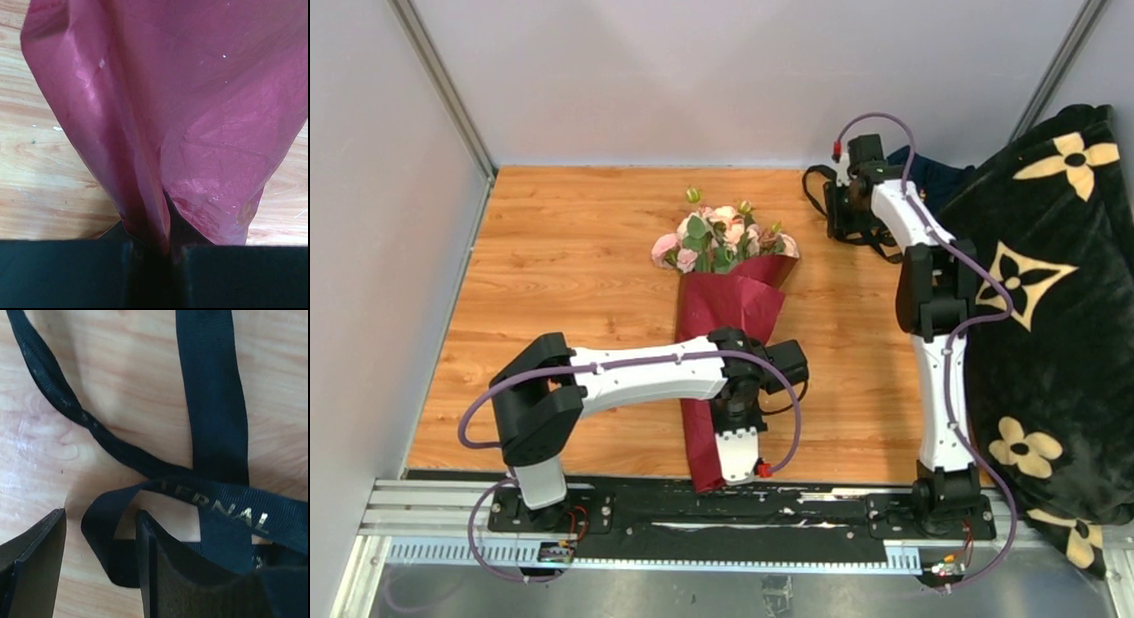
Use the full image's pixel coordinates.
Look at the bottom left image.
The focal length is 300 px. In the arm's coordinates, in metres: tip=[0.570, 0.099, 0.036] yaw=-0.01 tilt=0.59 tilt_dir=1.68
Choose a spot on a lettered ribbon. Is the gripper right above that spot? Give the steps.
Lettered ribbon: pixel (223, 499)
Spot straight below the gripper: (99, 515)
Offset right in the picture ≈ 0.056 m
Offset up in the picture ≈ 0.014 m
Picture right, in the arm's axes = (cos(yaw), sin(yaw)) = (cos(-0.01), sin(-0.01)) = (1.000, -0.010)
Picture up, in the arm's axes = (-sin(yaw), cos(yaw)) = (0.010, 1.000)
Move = offset right * picture right + offset up * picture up = 0.056 * (1.000, -0.010) + 0.014 * (0.010, 1.000) = (0.056, 0.013) m
New position = tip + move = (0.570, 0.099) + (0.056, 0.013) = (0.626, 0.112) m
Distance to move = sqrt(0.056^2 + 0.013^2) = 0.057 m
Lined up (within 0.02 m)? 0.057 >= 0.02, so no
